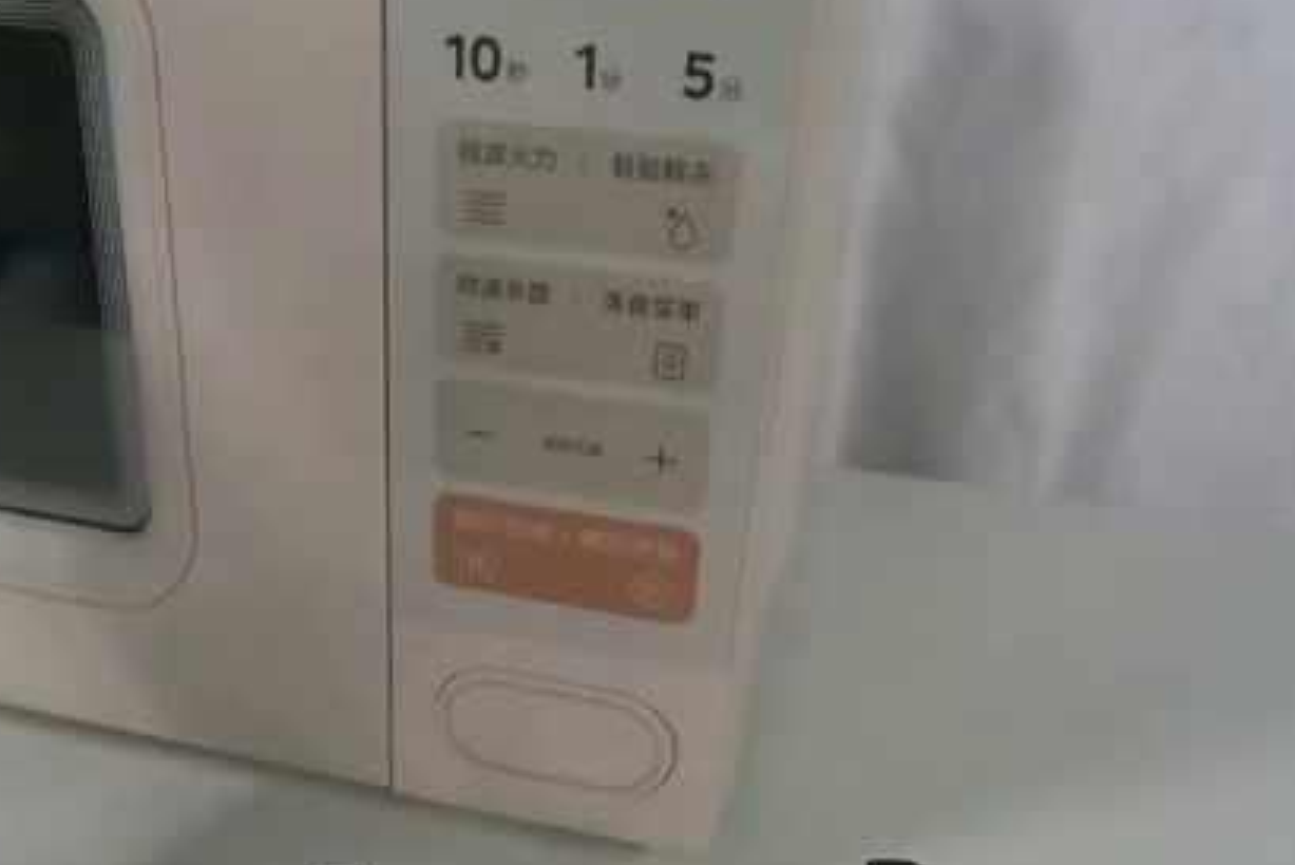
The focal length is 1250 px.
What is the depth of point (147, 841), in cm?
30.8
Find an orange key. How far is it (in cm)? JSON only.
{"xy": [571, 559], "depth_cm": 27.0}
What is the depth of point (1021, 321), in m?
0.586
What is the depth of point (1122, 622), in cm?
43.0
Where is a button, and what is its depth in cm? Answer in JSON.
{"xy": [558, 736], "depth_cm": 29.1}
